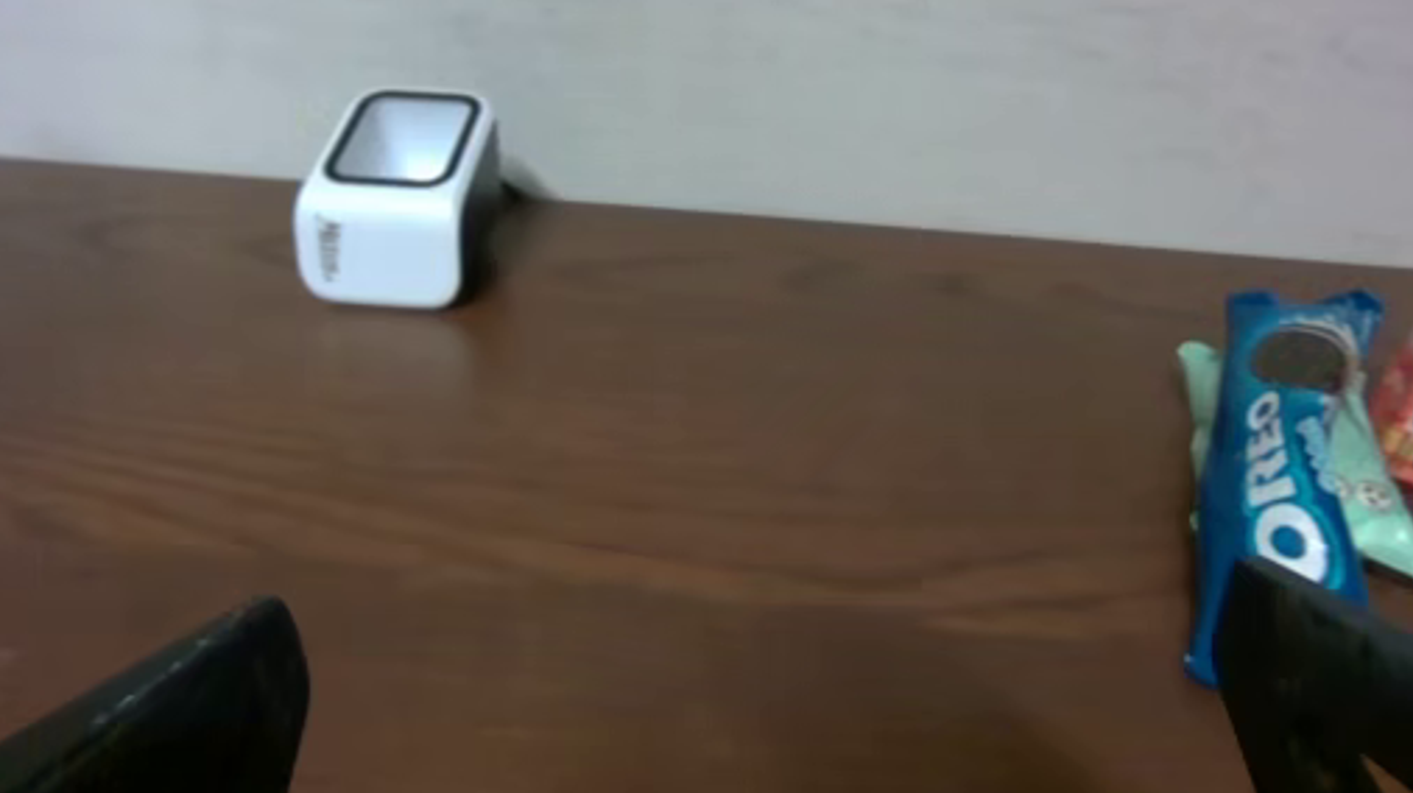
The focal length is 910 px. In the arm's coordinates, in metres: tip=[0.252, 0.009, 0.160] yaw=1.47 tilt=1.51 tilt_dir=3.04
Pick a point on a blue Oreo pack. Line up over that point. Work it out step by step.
Blue Oreo pack: pixel (1266, 509)
Where the gripper would land: below the picture
Gap right in the picture ≈ 0.193 m
Gap up in the picture ≈ 0.186 m
Picture right, in the arm's axes = (cos(yaw), sin(yaw)) = (cos(1.47), sin(1.47)) = (0.101, 0.995)
Picture up, in the arm's axes = (-sin(yaw), cos(yaw)) = (-0.995, 0.101)
Move = gap right × picture right + gap up × picture up = 0.193 × (0.101, 0.995) + 0.186 × (-0.995, 0.101) = (-0.166, 0.211) m
Goal = tip + move = (0.252, 0.009) + (-0.166, 0.211) = (0.086, 0.220) m
Distance to move = √((-0.166)² + 0.211²) = 0.268 m
Already lined up (within 0.02 m)? 0.268 ≥ 0.02, so no
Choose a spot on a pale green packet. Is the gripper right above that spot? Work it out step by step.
Pale green packet: pixel (1386, 531)
Where the gripper would land: below the picture
Gap right in the picture ≈ 0.252 m
Gap up in the picture ≈ 0.198 m
Picture right, in the arm's axes = (cos(yaw), sin(yaw)) = (cos(1.47), sin(1.47)) = (0.101, 0.995)
Picture up, in the arm's axes = (-sin(yaw), cos(yaw)) = (-0.995, 0.101)
Move = gap right × picture right + gap up × picture up = 0.252 × (0.101, 0.995) + 0.198 × (-0.995, 0.101) = (-0.172, 0.271) m
Goal = tip + move = (0.252, 0.009) + (-0.172, 0.271) = (0.080, 0.280) m
Distance to move = √((-0.172)² + 0.271²) = 0.321 m
Lined up (within 0.02 m)? 0.321 ≥ 0.02, so no
